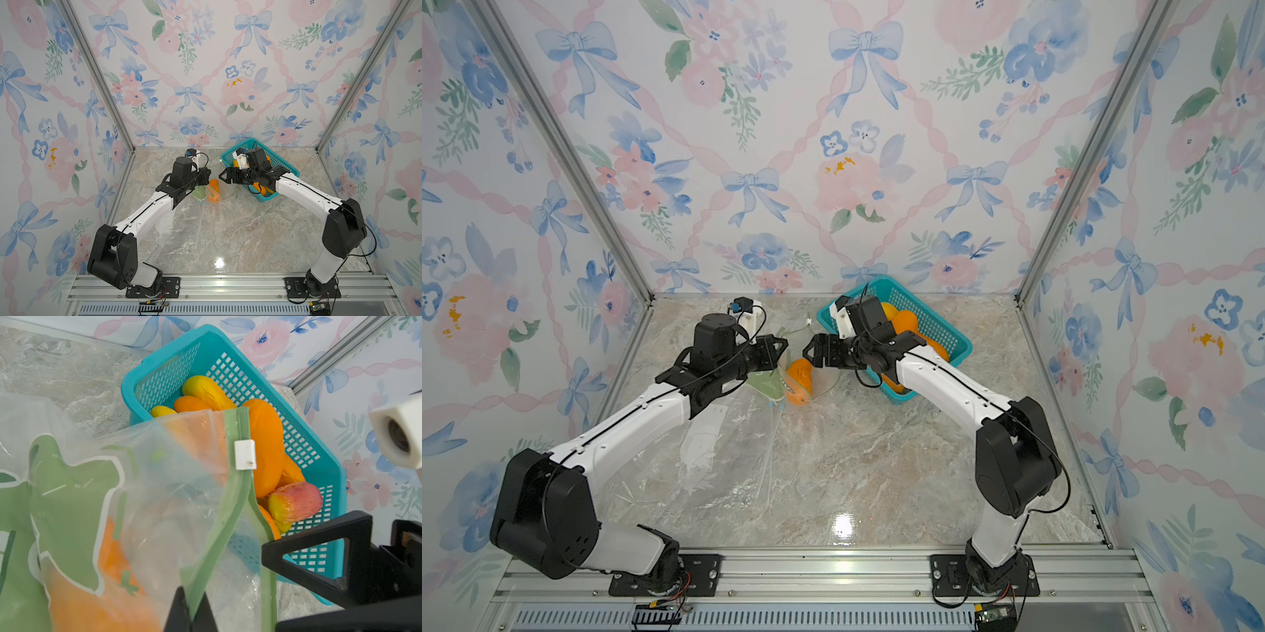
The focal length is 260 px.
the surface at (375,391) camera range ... 668 millimeters.
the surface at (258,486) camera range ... 363 millimeters.
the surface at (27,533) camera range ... 221 millimeters.
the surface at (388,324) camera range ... 632 millimeters.
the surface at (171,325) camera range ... 452 millimeters.
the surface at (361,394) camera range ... 691 millimeters.
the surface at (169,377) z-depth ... 362 millimeters.
